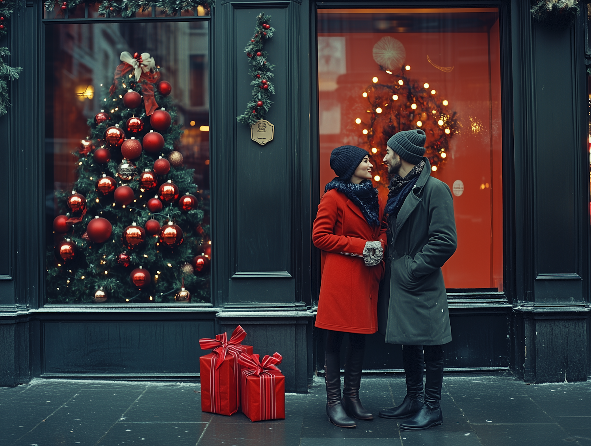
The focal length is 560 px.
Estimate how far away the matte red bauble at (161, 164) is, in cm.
549.2
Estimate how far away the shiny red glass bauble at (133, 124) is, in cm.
552.3
